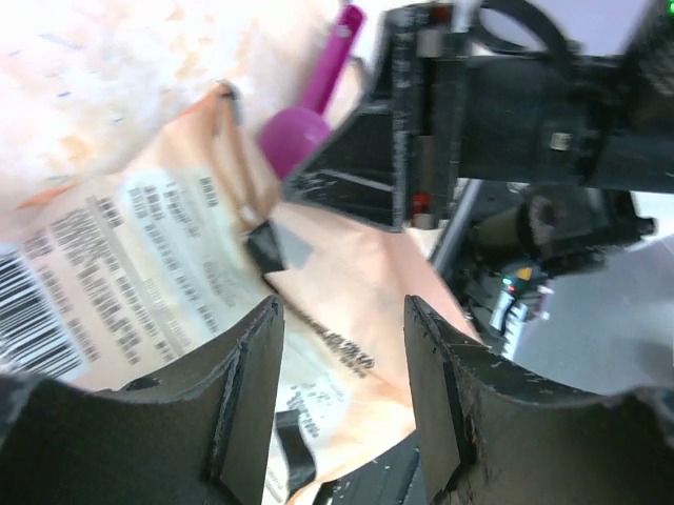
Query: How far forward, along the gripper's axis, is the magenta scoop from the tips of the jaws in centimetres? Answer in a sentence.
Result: The remaining forward travel before the fingers are even with the magenta scoop is 17.6 cm.
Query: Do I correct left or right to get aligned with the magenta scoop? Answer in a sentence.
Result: The lateral correction needed for the magenta scoop is to the left.
